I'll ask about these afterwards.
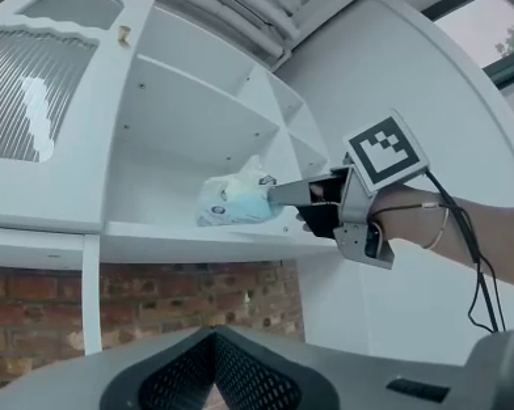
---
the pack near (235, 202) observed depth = 27 cm
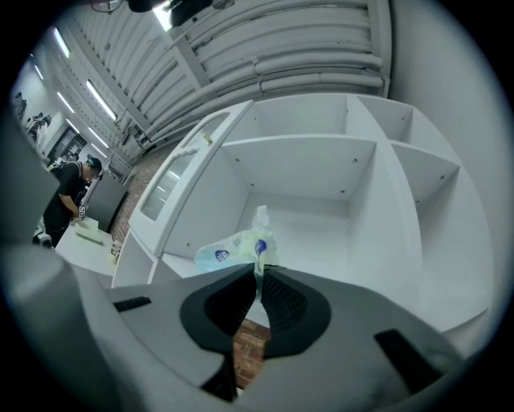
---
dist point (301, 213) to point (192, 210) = 33 cm
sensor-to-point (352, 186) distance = 29 cm
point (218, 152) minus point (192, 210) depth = 5 cm
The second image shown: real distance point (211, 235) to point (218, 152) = 24 cm
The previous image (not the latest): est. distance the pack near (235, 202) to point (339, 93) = 118 cm
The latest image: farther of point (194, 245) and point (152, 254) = point (194, 245)
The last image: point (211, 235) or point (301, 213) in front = point (211, 235)
